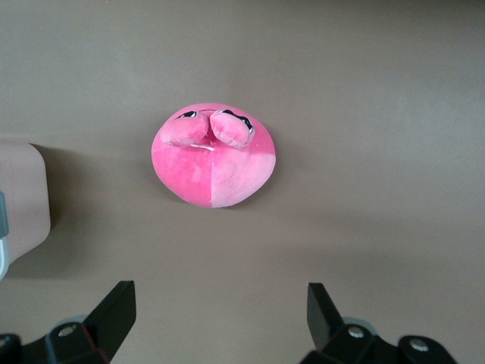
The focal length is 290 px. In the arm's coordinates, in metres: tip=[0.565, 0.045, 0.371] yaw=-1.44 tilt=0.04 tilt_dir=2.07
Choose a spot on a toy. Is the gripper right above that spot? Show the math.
Toy: pixel (213, 152)
Where the gripper would land: (242, 197)
Error right in the image ≈ -0.034 m
Error up in the image ≈ 0.072 m
Image right, in the arm's axes = (cos(yaw), sin(yaw)) = (cos(-1.44), sin(-1.44)) = (0.130, -0.991)
Image up, in the arm's axes = (-sin(yaw), cos(yaw)) = (0.991, 0.130)
Move = error right × image right + error up × image up = -0.034 × (0.130, -0.991) + 0.072 × (0.991, 0.130) = (0.067, 0.043) m
Target = tip + move = (0.565, 0.045) + (0.067, 0.043) = (0.632, 0.088) m
Length of the move = √(0.067² + 0.043²) = 0.080 m
Lined up (within 0.02 m)? 0.080 ≥ 0.02, so no
